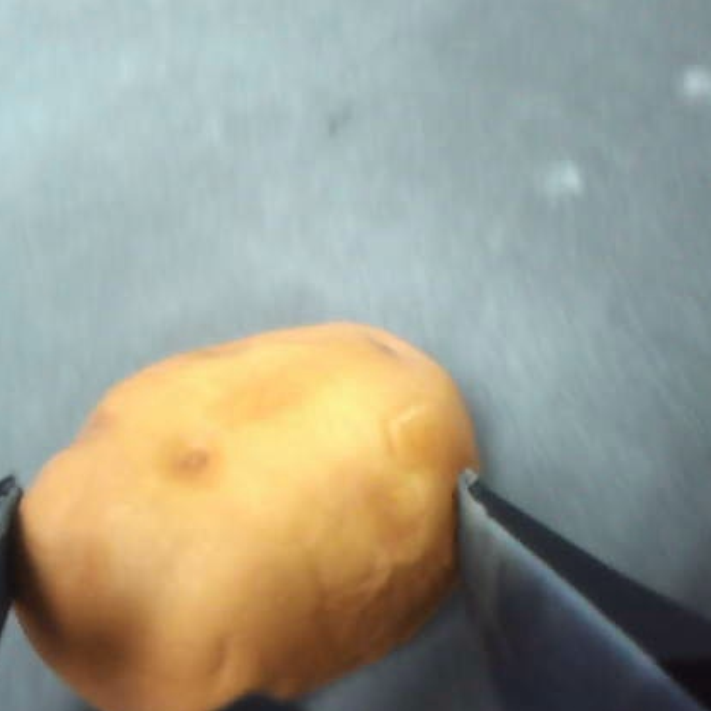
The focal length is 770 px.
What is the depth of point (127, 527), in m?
0.10
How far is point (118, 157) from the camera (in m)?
0.24
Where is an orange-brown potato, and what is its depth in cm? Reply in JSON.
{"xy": [242, 526], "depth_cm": 10.3}
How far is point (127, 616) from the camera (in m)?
0.10
